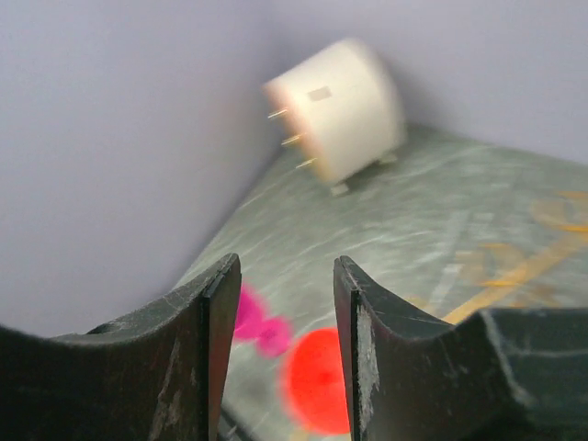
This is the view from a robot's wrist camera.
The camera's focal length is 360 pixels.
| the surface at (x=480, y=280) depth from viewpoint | 59.8 cm |
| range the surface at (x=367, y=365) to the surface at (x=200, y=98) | 76.3 cm |
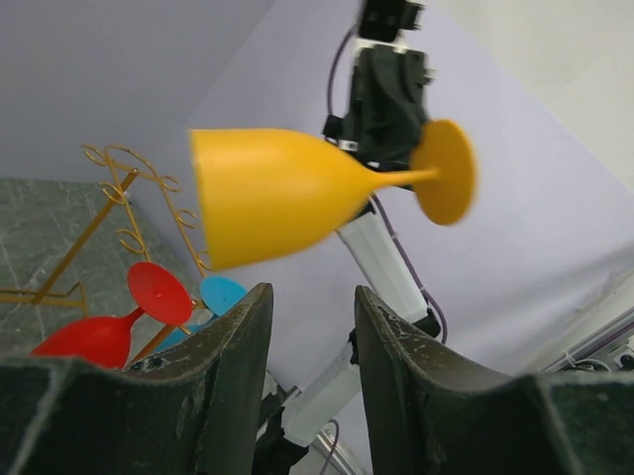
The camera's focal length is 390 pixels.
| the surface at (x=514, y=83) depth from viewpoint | 82.0 cm |
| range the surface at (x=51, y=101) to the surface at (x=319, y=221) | 78.1 cm |
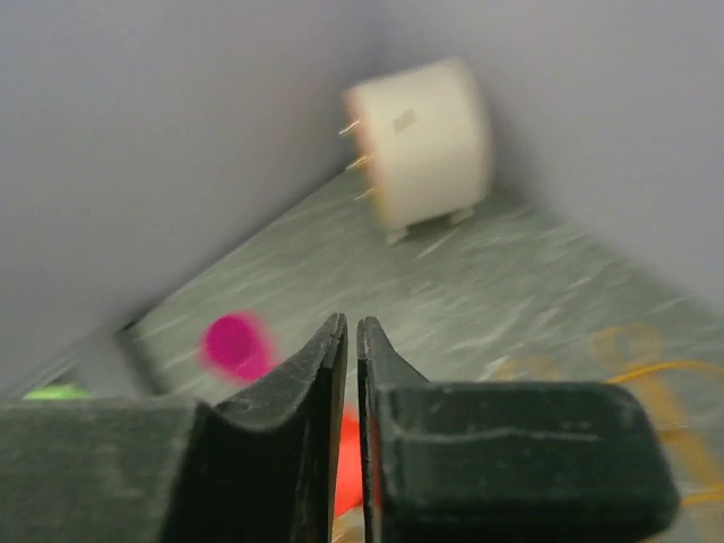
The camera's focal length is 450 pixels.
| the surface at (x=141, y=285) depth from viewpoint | 83.3 cm |
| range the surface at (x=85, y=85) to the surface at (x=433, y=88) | 48.0 cm |
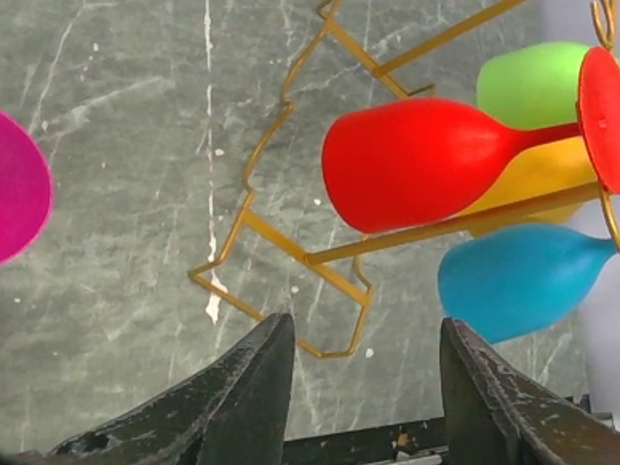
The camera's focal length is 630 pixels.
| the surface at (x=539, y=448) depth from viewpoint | 7.0 cm |
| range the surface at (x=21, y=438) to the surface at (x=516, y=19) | 87.6 cm |
